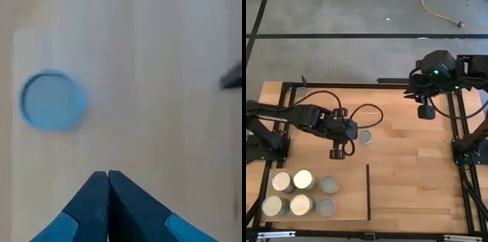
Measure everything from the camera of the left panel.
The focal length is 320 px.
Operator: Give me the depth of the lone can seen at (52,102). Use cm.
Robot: 34.3 cm
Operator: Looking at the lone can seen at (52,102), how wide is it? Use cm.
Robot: 7.0 cm
